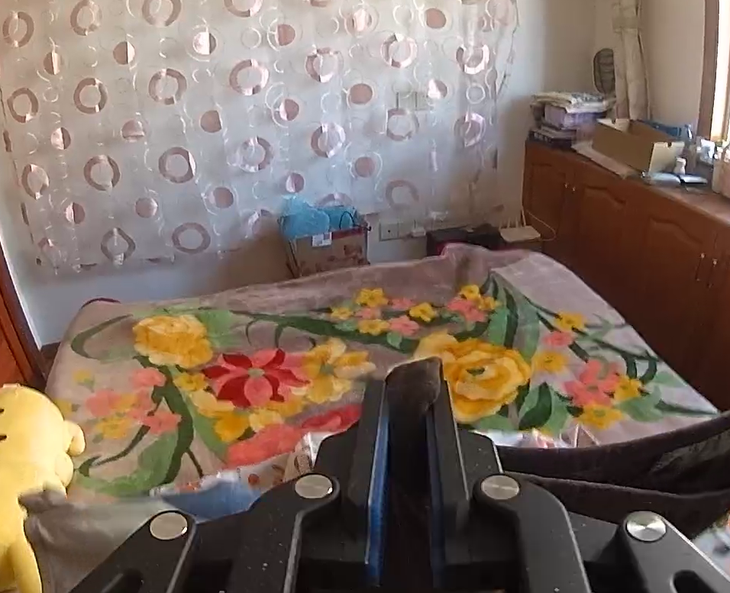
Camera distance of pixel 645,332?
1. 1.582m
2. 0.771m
1
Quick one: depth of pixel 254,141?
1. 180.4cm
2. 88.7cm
1
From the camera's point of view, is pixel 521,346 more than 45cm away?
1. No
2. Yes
2
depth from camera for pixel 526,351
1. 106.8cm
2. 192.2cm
1
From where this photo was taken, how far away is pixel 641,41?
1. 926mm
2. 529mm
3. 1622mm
3
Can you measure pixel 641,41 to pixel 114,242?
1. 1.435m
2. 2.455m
2
